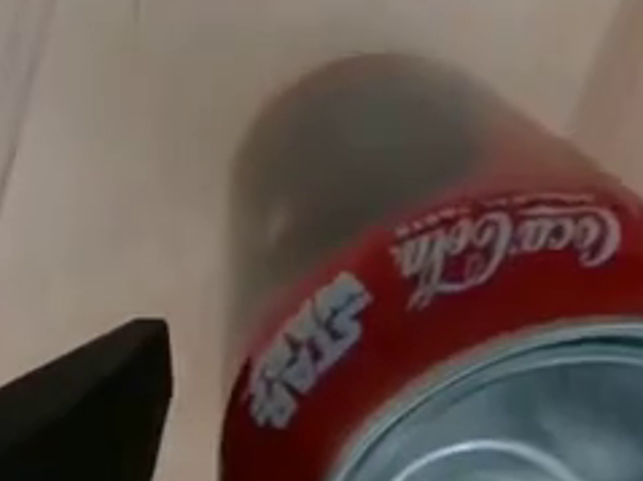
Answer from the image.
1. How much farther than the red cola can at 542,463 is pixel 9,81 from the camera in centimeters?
By about 9.7 centimeters.
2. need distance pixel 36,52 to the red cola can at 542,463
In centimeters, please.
They're about 13.7 centimeters apart.
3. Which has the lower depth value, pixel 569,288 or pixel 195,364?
I'd say pixel 569,288.
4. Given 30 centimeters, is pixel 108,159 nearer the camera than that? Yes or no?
Yes.
